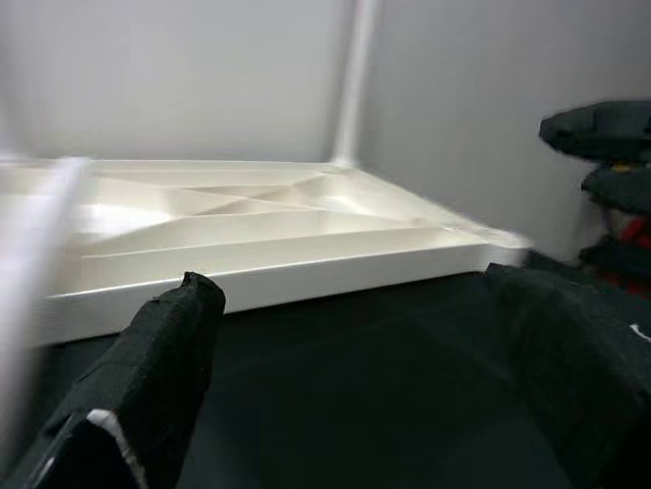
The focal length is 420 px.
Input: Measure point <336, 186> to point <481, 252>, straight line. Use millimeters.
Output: About 259 mm, straight-line.
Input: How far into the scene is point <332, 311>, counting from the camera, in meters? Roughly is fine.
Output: Roughly 0.35 m from the viewpoint.
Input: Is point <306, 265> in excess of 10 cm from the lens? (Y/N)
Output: Y
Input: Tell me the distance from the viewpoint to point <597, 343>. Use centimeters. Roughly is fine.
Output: Depth: 7 cm.
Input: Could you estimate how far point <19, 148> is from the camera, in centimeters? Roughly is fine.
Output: Maybe 52 cm.
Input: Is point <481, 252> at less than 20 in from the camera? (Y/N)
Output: Y
